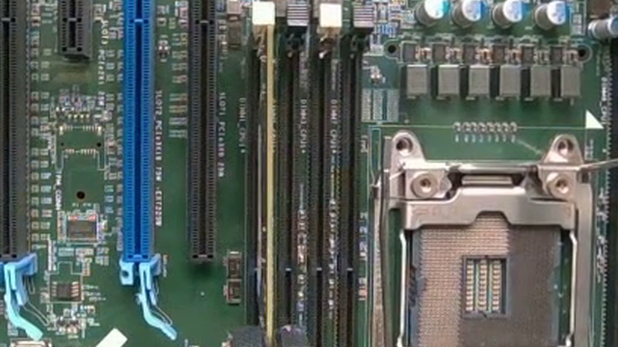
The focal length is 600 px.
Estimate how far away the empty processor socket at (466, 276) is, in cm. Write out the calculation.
True span ≈ 7.7 cm
Opposite edges: (374, 274), (592, 279)
Span in pixels = sqrt((592 - 374)^2 + (279 - 274)^2) = 218 px
Depth = focal length * true span / span in pixels = 600 * 7.7 / 218 = 21.2 cm
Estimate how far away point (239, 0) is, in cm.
19.7
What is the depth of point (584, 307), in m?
0.203
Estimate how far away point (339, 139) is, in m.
0.197
